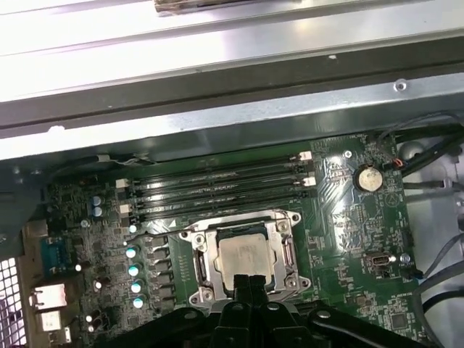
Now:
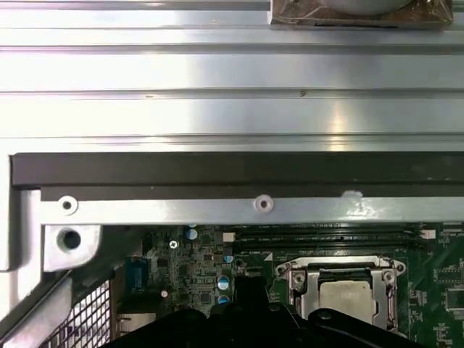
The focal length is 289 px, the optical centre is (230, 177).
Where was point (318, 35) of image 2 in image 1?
[203, 15]
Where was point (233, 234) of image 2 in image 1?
[128, 205]
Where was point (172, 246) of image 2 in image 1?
[83, 225]
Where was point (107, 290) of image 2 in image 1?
[13, 267]
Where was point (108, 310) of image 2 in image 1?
[16, 285]
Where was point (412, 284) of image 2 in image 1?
[310, 231]
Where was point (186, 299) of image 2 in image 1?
[103, 271]
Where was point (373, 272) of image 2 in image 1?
[266, 224]
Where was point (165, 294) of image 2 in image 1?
[79, 268]
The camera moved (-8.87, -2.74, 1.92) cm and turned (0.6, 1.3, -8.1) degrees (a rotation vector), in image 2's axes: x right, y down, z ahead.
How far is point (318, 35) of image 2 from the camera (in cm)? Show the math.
In image 1: (203, 15)
Lens distortion: small
With the camera's turn undone = (203, 15) rotated by (-0.6, -1.3, 8.1) degrees = (219, 16)
Shift in x = 219 − 318 = -99 px
Pixels from centre = 219 − 230 = -11 px
Depth = (focal length × move right − pixels from centre × move ahead) ÷ shift = (289 × (-8.87) − (-11) × 1.92) ÷ (-99) = (-2563.43 − (-21.12)) ÷ (-99) = -2542.31 ÷ (-99) = 25.7 cm
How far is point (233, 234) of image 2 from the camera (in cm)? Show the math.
In image 1: (128, 205)
Lens distortion: small
With the camera's turn undone = (128, 205) rotated by (-0.6, -1.3, 8.1) degrees = (117, 193)
Shift in x = 117 − 233 = -116 px
Pixels from centre = 117 − 230 = -113 px
Depth = (focal length × move right − pixels from centre × move ahead) ÷ shift = (289 × (-8.87) − (-113) × 1.92) ÷ (-116) = (-2563.43 − (-216.96)) ÷ (-116) = -2346.47 ÷ (-116) = 20.2 cm
